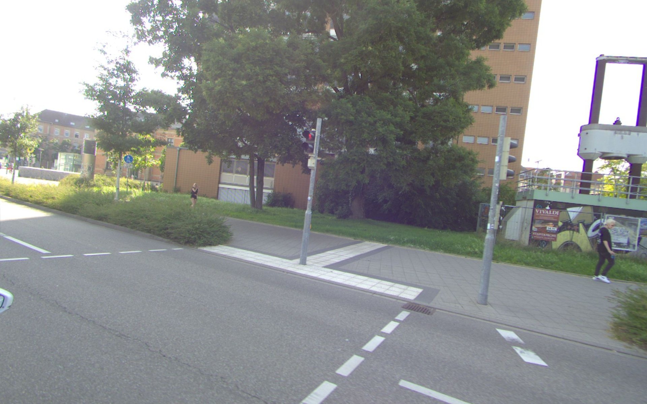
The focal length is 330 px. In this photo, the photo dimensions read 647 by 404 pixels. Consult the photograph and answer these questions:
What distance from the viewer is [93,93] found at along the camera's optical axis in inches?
432

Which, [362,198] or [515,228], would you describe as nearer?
[515,228]

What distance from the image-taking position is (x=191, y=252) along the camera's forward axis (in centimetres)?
840

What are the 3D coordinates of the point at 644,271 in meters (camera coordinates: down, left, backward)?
(1.85, -10.15, -10.58)

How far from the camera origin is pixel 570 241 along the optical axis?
13.5 metres

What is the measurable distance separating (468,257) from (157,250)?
9.72 meters

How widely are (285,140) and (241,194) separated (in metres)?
18.8

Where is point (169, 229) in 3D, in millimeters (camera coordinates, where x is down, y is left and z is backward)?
(517, 4558, -9733)

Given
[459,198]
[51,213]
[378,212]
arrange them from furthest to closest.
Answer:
1. [378,212]
2. [459,198]
3. [51,213]

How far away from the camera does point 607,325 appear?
5.80 m

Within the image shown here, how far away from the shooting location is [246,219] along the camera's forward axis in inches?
677

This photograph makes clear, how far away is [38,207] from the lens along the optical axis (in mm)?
13969

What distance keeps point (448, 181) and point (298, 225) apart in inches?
300

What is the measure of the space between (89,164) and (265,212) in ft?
59.1

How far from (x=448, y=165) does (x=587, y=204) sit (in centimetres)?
571

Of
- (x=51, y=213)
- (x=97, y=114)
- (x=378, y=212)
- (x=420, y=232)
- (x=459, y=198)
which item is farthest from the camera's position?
(x=378, y=212)

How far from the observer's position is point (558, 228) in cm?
1306

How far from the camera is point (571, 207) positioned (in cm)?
1374

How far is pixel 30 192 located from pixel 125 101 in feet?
27.7

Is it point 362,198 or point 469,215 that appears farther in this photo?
point 469,215

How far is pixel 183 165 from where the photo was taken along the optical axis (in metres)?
33.7

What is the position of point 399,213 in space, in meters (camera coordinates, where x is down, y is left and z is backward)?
(0.22, -5.90, -26.43)
